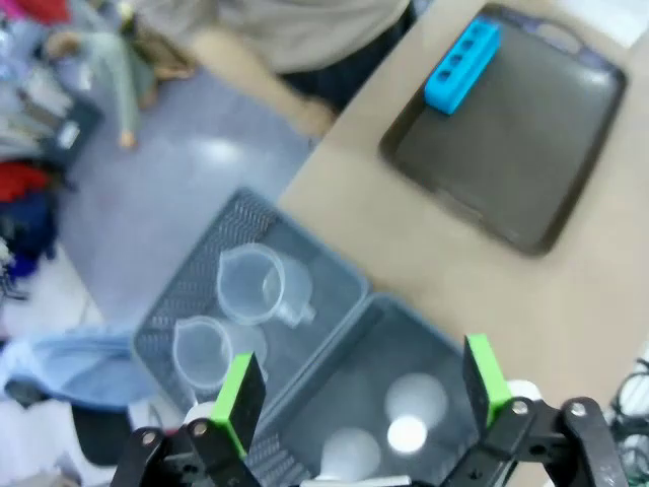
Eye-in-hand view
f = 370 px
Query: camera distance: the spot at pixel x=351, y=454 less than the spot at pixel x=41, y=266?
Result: Yes
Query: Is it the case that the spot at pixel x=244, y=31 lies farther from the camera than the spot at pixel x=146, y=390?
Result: No
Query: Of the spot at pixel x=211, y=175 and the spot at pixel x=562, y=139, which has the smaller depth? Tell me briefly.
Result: The spot at pixel x=562, y=139 is closer to the camera.
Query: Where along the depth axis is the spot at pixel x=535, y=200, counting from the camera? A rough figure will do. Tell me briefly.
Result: I'd estimate 46 cm.
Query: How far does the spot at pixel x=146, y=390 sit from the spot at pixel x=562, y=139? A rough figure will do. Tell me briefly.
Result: 160 cm or so.
